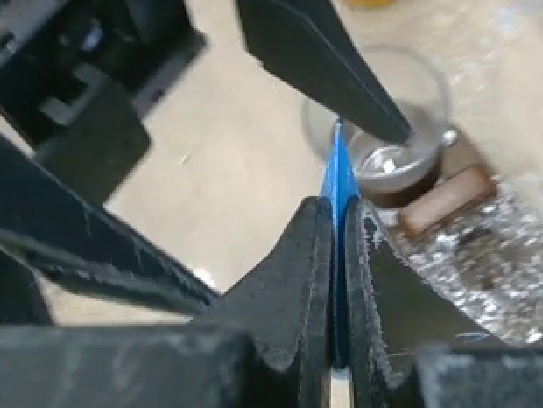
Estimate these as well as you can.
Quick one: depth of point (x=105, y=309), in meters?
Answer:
0.533 m.
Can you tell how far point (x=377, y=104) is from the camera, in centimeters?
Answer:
23.5 cm.
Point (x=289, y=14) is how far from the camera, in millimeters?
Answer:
221 mm.
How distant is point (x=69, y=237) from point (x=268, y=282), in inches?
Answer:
4.3 in.
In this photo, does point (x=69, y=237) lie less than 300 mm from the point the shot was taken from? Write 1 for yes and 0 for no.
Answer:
1
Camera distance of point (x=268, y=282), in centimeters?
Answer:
9.7 cm.
